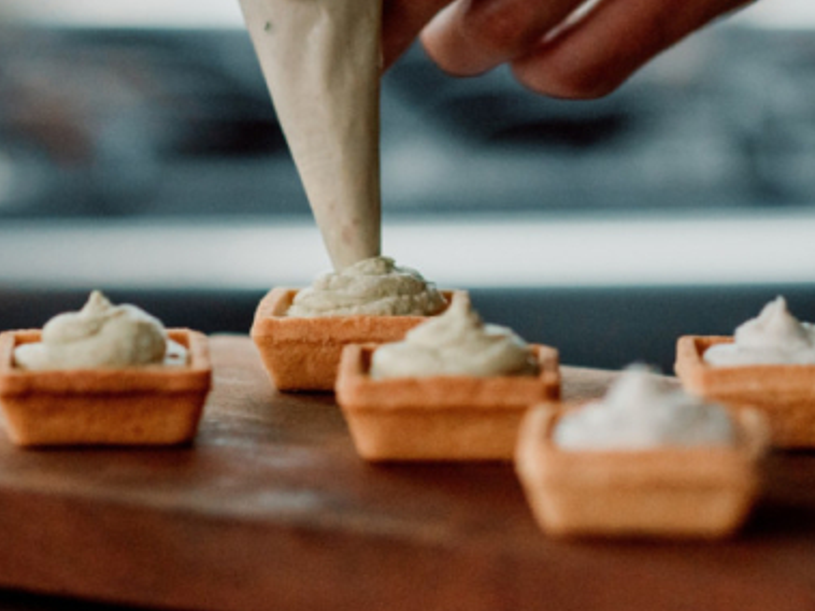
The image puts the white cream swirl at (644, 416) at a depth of 49 centimeters.
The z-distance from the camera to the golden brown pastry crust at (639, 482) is 48 centimeters.
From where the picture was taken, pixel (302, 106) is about 62 centimeters away.
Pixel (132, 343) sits 56 centimeters from the camera.
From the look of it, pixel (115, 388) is 55 centimeters from the camera.
